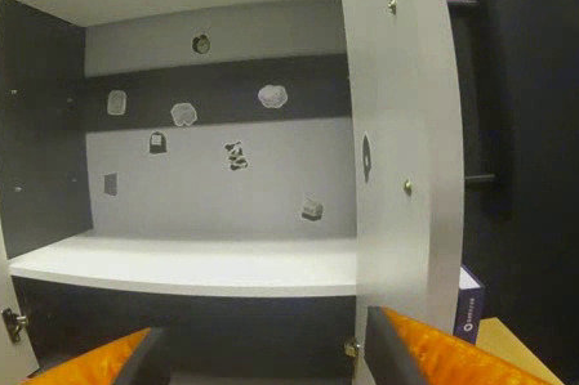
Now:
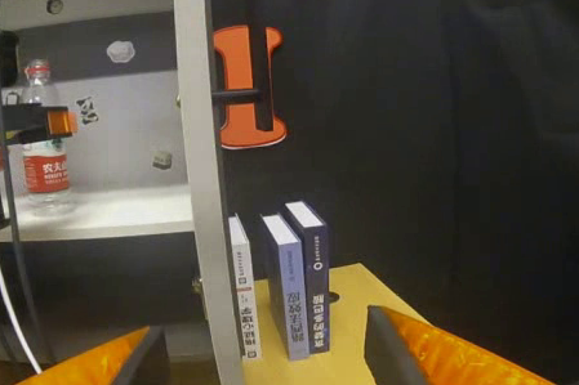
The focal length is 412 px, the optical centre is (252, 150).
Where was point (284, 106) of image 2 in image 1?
hidden
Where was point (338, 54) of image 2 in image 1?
[492, 100]
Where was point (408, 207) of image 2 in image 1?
[552, 263]
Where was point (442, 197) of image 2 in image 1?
out of view
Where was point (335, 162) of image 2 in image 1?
[486, 215]
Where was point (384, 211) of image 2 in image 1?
[529, 267]
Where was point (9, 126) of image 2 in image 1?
moved
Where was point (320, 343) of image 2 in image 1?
out of view
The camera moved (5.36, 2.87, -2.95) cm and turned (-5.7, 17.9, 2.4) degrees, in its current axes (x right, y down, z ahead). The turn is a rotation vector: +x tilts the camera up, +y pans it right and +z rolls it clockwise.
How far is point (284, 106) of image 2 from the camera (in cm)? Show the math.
Match in image 1: hidden, so can't triangulate
Estimated depth ≈ 95.2 cm
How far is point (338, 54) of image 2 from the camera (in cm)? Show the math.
Match in image 1: (492, 100)
Lens distortion: too large to triangulate
Estimated depth ≈ 95.0 cm
